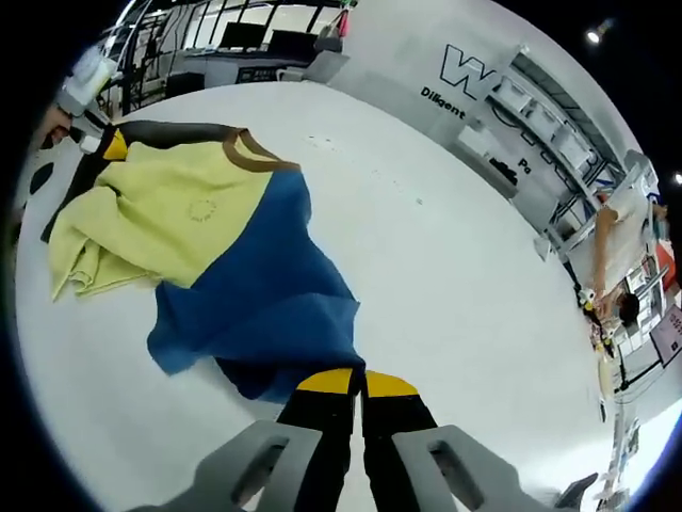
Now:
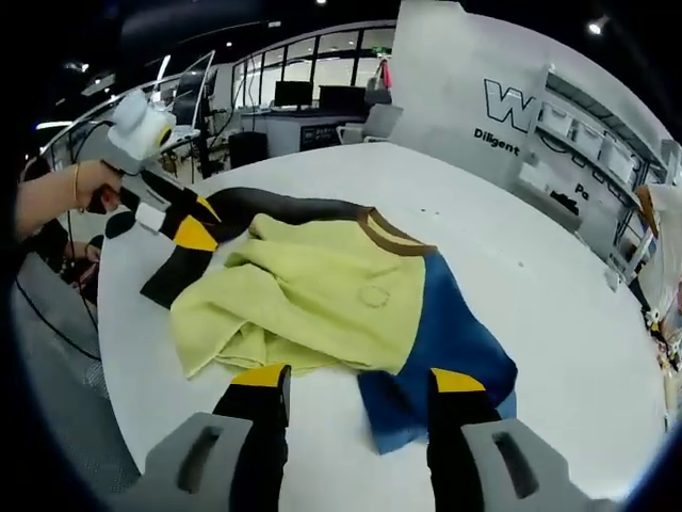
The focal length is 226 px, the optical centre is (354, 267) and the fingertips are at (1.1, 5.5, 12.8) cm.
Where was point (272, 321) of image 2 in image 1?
[99, 234]
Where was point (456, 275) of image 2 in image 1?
[315, 196]
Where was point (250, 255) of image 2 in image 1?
[107, 176]
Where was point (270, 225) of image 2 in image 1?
[139, 151]
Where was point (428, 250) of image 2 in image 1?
[284, 166]
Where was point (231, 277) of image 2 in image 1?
[87, 198]
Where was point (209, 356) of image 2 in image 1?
[64, 276]
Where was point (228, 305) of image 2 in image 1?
[77, 223]
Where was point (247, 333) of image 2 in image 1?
[88, 249]
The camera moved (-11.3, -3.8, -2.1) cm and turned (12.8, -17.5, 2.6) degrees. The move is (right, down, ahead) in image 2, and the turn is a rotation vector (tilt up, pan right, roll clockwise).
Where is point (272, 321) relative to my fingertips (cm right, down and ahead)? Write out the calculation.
Same point in image 1: (99, 234)
Lens distortion: too large to triangulate
Depth ≈ 17.9 cm
Right of the camera ≈ -7.0 cm
Down from the camera ≈ 4.6 cm
Offset = (right, down, depth) - fingertips = (-7.0, 4.6, 17.9) - (1.1, 5.5, 12.8) = (-8.1, -0.9, 5.1) cm
Between the fingers? no
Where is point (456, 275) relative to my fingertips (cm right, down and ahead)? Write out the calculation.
Same point in image 1: (315, 196)
Lens distortion: too large to triangulate
Depth ≈ 29.8 cm
Right of the camera ≈ 14.6 cm
Down from the camera ≈ 1.2 cm
Offset = (right, down, depth) - fingertips = (14.6, 1.2, 29.8) - (1.1, 5.5, 12.8) = (13.5, -4.3, 17.0) cm
Between the fingers? no
